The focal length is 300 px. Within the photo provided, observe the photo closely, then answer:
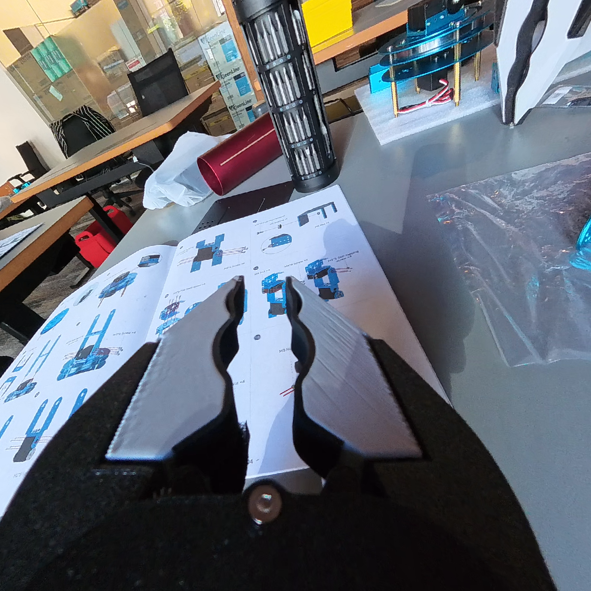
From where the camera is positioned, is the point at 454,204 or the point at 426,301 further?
the point at 454,204

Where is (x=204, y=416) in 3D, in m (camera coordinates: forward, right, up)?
(0.067, -0.021, -0.029)

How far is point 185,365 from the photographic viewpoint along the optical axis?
0.267ft

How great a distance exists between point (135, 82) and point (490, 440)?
9.345ft

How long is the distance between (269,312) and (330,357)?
0.151 meters

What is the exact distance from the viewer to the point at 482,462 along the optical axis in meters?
0.064

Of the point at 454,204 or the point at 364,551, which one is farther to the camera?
the point at 454,204

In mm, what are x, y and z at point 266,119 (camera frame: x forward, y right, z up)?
(456, -47, 257)

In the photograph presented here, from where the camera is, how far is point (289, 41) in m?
0.277

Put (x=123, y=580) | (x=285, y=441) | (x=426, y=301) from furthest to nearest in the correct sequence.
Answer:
(x=426, y=301) → (x=285, y=441) → (x=123, y=580)

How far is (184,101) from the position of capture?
1.738 m

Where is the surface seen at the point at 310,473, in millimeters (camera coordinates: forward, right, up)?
(146, 7, -89)

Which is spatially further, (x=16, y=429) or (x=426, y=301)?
(x=16, y=429)

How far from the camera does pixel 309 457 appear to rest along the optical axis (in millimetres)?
76

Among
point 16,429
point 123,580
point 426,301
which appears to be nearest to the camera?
point 123,580

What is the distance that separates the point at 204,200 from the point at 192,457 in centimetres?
46.6

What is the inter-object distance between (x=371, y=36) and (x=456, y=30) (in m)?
0.910

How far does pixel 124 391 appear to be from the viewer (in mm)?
72

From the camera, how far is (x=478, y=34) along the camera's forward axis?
0.351m

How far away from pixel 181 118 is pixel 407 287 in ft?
5.087

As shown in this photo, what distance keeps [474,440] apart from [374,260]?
0.186m

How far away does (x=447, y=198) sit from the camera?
26.9 centimetres

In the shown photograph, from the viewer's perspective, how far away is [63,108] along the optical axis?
13.106 ft
